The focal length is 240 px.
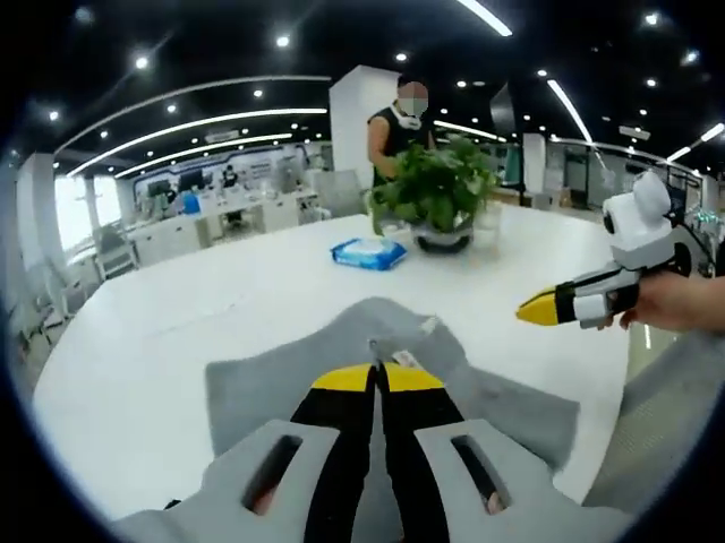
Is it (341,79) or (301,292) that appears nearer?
(301,292)

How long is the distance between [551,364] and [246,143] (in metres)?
6.379

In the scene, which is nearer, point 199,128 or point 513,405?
point 513,405

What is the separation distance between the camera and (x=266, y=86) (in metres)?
3.026

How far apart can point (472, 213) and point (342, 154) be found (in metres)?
3.602

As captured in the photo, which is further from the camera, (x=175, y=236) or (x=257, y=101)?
(x=257, y=101)

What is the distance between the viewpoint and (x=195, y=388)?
0.222 meters

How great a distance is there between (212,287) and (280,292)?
8.21 inches

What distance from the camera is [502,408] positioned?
0.194 meters

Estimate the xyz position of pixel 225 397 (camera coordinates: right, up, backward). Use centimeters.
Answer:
(-17.8, -16.6, -21.9)

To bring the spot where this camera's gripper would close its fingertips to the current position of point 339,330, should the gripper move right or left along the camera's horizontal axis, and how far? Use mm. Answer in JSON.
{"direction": "left", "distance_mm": 41}

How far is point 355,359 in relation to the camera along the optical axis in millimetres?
271

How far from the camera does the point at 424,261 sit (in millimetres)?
598

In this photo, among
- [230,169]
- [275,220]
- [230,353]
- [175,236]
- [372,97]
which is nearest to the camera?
[230,353]

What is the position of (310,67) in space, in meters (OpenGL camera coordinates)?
(-0.939, 3.024, -2.722)

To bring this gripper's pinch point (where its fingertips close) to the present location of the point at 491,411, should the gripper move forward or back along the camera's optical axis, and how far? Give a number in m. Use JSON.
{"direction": "forward", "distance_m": 0.071}

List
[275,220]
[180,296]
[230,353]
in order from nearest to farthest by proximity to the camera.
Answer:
[230,353] → [180,296] → [275,220]

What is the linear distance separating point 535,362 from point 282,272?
56.8cm

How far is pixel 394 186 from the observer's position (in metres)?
0.599

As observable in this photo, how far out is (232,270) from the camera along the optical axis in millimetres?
608

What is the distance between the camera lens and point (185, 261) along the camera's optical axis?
2.352 ft

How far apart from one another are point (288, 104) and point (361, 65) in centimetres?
197.4

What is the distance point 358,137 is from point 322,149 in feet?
8.901

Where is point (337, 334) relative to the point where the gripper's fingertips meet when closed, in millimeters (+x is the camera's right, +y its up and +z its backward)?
(-44, -47, -188)

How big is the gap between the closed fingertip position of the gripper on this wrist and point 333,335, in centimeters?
19.9

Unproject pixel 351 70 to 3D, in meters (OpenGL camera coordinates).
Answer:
(-0.319, 3.095, -2.960)

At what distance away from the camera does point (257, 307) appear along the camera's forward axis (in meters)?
0.426
